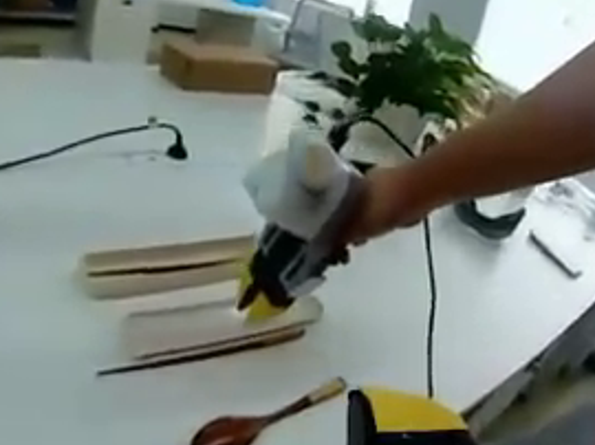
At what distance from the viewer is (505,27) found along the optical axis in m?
2.611

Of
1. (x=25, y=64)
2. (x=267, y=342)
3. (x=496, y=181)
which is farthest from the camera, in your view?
(x=25, y=64)

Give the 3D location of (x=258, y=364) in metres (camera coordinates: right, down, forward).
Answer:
(-0.034, 0.144, 0.458)

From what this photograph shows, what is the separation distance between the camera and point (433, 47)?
1109 millimetres

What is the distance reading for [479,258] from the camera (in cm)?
83.2

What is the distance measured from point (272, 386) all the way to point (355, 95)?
2.780 feet

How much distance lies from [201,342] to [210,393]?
2.49 inches

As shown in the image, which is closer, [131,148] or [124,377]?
[124,377]

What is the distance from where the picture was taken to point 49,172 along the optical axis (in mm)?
616

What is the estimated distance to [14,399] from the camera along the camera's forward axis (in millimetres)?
317

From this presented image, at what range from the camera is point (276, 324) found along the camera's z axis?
516 mm

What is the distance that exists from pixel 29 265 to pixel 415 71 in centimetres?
99.3

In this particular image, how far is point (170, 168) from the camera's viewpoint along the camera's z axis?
0.746 meters

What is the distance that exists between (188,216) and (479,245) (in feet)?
1.879

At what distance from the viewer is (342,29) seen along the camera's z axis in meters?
3.300

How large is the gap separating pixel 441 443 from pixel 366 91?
1.123m

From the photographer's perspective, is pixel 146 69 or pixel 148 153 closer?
pixel 148 153

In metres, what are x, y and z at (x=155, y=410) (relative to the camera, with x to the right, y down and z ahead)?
(-0.115, 0.166, 0.370)

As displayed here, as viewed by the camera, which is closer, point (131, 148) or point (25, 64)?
point (131, 148)

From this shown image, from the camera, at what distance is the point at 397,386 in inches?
19.46

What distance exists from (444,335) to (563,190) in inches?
48.76

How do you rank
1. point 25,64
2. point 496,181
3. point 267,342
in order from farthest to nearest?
point 25,64 > point 267,342 > point 496,181

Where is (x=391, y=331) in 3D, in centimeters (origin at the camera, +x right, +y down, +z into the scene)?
(12.2, 13.6, 57.2)
